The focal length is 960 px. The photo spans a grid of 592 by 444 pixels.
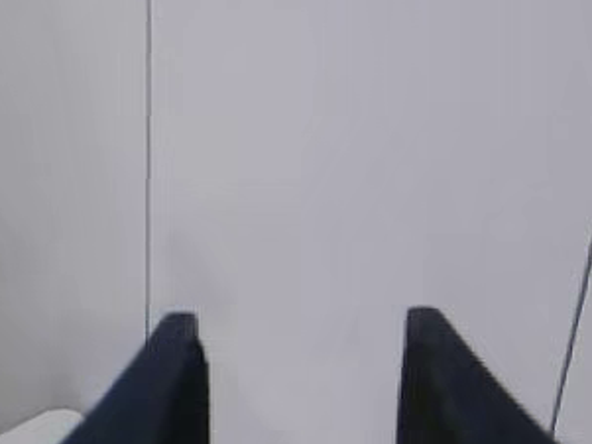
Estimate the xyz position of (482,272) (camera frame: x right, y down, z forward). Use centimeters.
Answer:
(11.2, 3.0, 57.7)

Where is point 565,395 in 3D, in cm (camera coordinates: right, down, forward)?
(15.6, 10.0, 56.4)

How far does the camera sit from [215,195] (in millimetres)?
753

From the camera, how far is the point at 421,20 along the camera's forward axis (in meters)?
0.548

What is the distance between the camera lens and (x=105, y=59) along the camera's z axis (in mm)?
800

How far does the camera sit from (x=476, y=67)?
0.531m

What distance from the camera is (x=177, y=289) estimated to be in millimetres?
836

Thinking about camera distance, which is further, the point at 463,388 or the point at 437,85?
the point at 437,85

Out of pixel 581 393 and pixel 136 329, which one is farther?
pixel 136 329

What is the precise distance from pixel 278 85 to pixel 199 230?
176 millimetres

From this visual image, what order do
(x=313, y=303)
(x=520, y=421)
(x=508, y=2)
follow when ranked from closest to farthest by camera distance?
(x=520, y=421) → (x=508, y=2) → (x=313, y=303)

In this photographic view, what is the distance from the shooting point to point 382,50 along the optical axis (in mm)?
578

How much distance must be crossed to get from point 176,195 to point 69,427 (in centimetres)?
38.0

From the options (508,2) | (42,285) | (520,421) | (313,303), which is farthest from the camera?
(42,285)

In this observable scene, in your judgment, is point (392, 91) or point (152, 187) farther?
point (152, 187)

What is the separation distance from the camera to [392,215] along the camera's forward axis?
616mm

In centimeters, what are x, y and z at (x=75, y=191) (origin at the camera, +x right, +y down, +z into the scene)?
(-20.6, -2.9, 90.3)

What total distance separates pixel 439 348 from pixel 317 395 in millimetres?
648

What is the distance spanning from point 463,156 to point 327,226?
139 mm

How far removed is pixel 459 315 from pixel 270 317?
7.59 inches

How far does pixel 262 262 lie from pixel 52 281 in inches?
13.37

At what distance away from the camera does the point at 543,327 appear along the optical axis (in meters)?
0.560

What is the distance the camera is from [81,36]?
2.668ft
